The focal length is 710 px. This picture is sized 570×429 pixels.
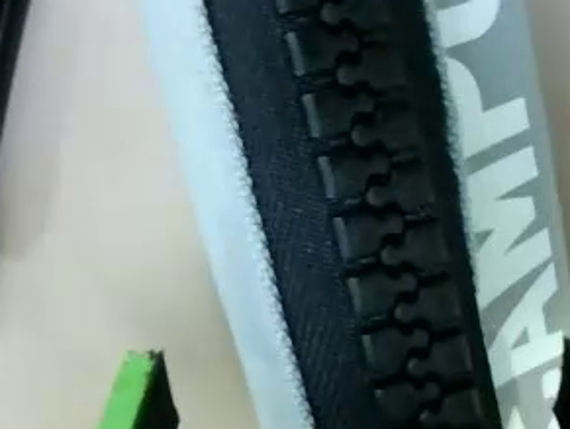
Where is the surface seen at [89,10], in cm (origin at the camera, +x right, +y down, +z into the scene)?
(-5.1, -5.2, 17.6)

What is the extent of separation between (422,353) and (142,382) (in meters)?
0.057

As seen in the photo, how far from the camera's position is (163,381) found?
136 millimetres

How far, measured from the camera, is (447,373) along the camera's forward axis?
3.74 inches

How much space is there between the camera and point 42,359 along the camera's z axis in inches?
8.10

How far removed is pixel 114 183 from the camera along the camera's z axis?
7.40 inches

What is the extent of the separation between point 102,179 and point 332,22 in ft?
0.370

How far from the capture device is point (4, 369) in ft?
0.684

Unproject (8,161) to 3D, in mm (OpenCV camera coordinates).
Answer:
(-77, -14, 190)

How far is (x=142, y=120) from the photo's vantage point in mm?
183

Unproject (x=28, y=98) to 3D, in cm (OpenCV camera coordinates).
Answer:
(-7.0, -3.1, 18.4)

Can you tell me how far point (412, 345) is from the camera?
3.67 inches

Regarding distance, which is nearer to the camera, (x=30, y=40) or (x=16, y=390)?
(x=30, y=40)

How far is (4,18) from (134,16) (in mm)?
34

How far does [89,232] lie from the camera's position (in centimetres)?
19.3

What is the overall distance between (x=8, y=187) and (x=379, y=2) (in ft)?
0.449

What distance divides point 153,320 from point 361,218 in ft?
0.400

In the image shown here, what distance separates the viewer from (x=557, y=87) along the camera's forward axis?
17.0cm
